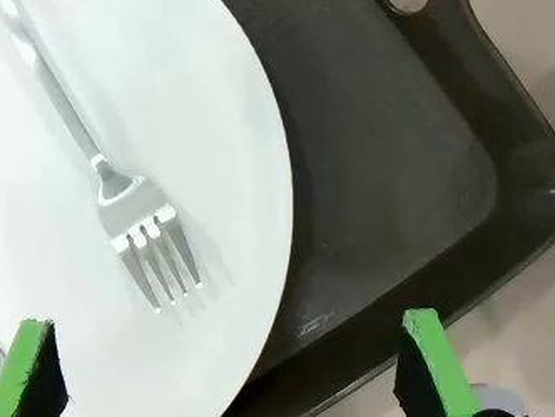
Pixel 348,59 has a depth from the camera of 238 millimeters.
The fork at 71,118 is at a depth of 225 millimeters.
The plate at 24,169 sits 231 millimeters from the camera.
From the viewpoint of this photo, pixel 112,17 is 224 millimeters away.
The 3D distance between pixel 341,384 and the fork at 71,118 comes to 144 millimeters.
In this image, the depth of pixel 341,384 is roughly 216 millimeters.
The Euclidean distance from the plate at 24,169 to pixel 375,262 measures 145 millimeters.
